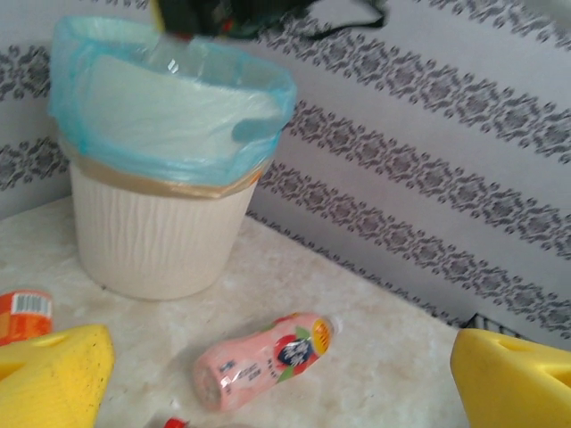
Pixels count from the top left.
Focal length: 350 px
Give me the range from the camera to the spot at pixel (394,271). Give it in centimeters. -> 70.2 centimeters.
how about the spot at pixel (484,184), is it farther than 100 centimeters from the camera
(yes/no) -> No.
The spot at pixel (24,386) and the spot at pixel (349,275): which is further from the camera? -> The spot at pixel (349,275).
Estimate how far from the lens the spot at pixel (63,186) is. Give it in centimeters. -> 60.3 centimeters.
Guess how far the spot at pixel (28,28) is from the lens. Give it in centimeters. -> 44.9 centimeters.
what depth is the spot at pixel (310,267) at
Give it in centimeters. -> 63.6 centimeters.
